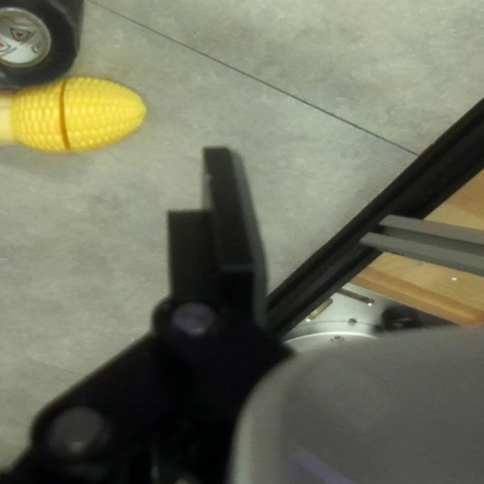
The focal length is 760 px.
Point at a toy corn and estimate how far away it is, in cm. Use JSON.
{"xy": [71, 117], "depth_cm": 36.7}
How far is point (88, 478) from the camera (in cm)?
9.2
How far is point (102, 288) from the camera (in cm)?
51.7
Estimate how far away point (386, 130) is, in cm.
41.0
